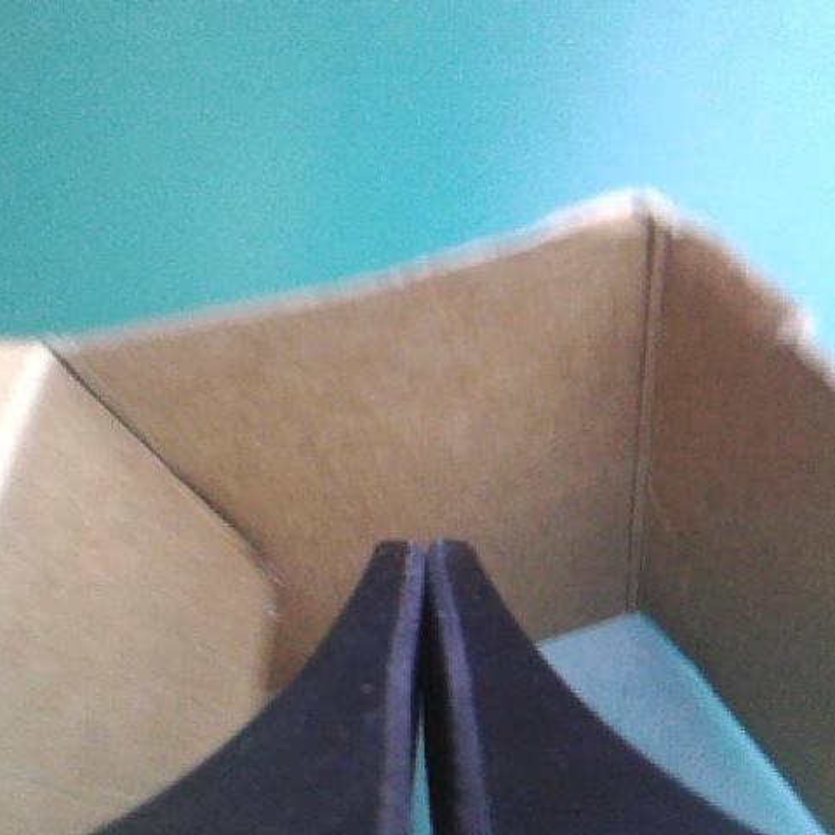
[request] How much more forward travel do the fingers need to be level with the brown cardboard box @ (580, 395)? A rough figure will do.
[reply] 3 inches.
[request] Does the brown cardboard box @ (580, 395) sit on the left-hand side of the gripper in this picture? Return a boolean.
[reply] False
